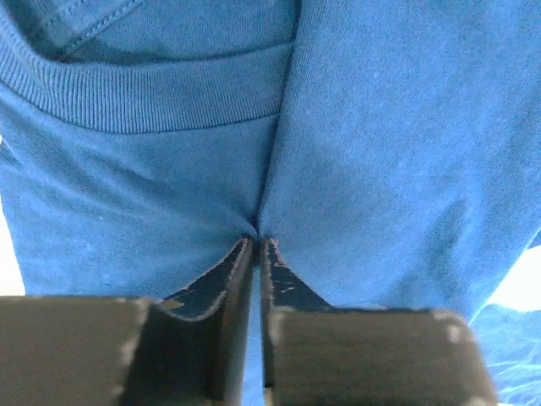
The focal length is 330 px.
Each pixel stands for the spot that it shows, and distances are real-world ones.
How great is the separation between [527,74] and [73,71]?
6.29 inches

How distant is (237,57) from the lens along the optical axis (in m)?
0.104

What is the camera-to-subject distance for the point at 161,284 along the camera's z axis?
6.03 inches

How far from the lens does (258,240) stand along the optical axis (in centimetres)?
14.8

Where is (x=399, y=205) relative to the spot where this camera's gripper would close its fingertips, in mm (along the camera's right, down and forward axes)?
(66, -17, 3)

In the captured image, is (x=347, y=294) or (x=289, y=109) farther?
(x=347, y=294)

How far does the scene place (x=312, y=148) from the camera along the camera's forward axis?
12.8 cm

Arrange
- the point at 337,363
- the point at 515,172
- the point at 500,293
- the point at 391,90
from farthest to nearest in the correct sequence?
the point at 500,293, the point at 515,172, the point at 391,90, the point at 337,363

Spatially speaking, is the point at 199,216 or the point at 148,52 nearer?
the point at 148,52

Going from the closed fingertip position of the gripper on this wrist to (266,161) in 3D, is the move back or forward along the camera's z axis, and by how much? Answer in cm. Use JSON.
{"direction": "back", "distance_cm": 2.0}

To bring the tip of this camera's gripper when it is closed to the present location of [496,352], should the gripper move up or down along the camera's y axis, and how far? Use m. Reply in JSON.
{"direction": "down", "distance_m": 0.113}

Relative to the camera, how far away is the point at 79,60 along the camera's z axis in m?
0.098

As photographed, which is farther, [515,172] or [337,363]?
[515,172]

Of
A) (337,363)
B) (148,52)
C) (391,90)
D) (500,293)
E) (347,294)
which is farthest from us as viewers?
(500,293)

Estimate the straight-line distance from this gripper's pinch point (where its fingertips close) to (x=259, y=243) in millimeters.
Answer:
2

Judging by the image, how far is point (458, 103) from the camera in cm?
13.0

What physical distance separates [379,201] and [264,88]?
0.241 ft

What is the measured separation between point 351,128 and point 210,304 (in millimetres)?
85

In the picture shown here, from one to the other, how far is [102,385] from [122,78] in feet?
0.313

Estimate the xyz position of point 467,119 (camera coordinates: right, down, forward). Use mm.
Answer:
(81, -35, 134)

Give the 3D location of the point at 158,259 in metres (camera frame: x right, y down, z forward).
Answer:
(-0.049, 0.024, 0.145)

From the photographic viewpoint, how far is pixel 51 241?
132mm

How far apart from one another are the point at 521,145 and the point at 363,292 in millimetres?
104

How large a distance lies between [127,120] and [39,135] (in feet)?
0.097

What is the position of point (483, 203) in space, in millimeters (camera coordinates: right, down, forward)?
(103, -1, 158)

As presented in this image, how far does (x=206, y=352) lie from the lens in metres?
0.052

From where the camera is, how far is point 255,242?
0.148 m
